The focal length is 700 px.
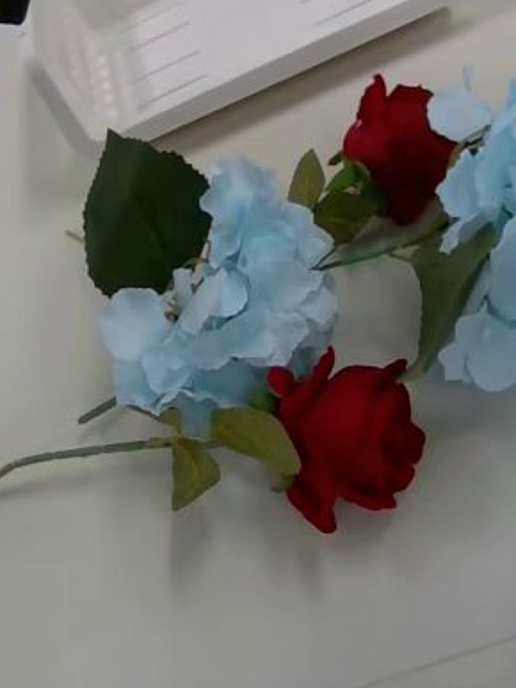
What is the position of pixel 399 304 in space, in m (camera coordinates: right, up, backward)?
(0.086, 0.024, -0.438)

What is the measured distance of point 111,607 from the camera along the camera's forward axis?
381 millimetres

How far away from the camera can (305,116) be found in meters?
0.567

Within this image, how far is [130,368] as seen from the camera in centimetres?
37.2

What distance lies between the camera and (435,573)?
0.343 metres

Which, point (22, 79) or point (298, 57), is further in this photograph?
point (22, 79)

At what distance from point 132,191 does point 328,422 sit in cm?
15.2

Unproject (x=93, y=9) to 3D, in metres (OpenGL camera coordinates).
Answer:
(-0.175, 0.356, -0.726)

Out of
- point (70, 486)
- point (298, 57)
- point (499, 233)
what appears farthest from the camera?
point (298, 57)

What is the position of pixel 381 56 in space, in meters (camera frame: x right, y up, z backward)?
(0.101, 0.237, -0.582)

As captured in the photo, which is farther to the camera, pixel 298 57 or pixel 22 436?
pixel 298 57

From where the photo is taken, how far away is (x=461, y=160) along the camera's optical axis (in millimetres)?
324

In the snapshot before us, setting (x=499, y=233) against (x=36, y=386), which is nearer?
(x=499, y=233)

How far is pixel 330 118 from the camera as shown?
1.826 feet

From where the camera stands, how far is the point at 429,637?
0.327 meters

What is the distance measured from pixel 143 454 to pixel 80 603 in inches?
3.70

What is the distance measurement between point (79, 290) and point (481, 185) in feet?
1.056

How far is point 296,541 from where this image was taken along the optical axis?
37.2 centimetres

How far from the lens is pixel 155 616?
0.370m

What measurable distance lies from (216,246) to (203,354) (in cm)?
5.7

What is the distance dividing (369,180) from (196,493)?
22.1cm

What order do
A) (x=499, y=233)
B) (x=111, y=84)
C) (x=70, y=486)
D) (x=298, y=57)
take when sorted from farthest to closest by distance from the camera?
(x=111, y=84) > (x=298, y=57) > (x=70, y=486) > (x=499, y=233)

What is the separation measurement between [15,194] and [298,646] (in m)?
0.480
